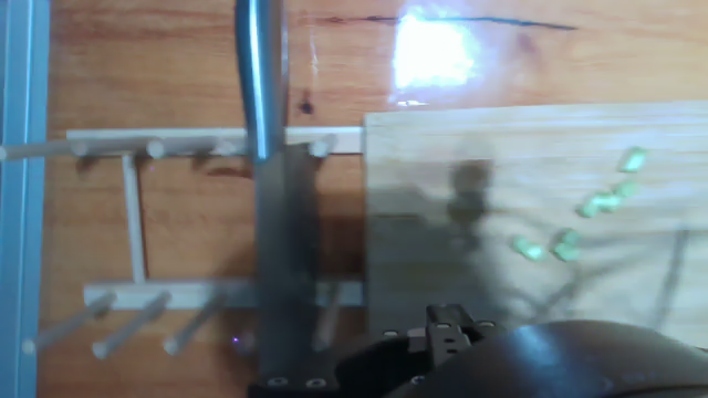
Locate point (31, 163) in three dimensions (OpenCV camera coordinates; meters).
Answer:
(-0.251, -0.029, 0.382)

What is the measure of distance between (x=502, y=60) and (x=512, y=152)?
66mm

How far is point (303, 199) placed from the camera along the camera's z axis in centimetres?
34.5

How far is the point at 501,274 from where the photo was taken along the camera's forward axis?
36.8 centimetres

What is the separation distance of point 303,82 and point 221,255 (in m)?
0.15

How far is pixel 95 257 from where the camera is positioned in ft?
1.29

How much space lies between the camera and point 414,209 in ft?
1.19

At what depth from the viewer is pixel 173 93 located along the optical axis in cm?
36.9

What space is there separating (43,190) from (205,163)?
0.421 ft

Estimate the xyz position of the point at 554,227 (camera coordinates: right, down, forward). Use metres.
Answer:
(0.139, 0.019, 0.360)

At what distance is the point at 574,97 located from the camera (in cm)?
36.0

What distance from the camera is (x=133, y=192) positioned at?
38.2 centimetres

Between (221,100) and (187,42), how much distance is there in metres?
0.05

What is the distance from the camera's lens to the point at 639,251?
0.36m

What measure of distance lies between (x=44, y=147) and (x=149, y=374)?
20.5cm

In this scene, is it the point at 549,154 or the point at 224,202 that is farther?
the point at 224,202

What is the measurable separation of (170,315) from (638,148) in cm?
36.7

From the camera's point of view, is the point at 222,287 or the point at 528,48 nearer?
the point at 528,48

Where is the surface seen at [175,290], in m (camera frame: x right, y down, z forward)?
(-0.142, 0.068, 0.384)

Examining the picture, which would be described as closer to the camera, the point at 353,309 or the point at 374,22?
the point at 374,22

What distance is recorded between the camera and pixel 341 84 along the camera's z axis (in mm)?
364
